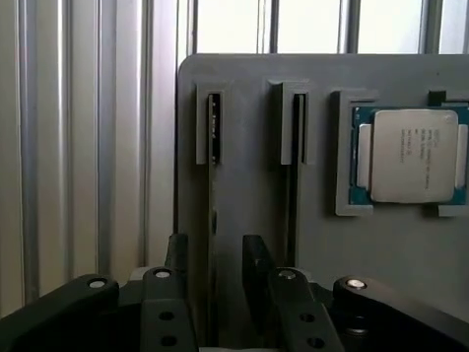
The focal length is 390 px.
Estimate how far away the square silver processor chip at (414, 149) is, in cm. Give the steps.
Real size ~ 4.2 cm
Opposite edges: (414, 109), (414, 202)
Apparent size = 202 - 109 = 93 px
Distance = focal length * real size / apparent size = 390 * 4.2 / 93 = 17.6 cm
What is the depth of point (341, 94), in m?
0.175
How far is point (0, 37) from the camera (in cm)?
19.5
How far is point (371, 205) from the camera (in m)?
0.178
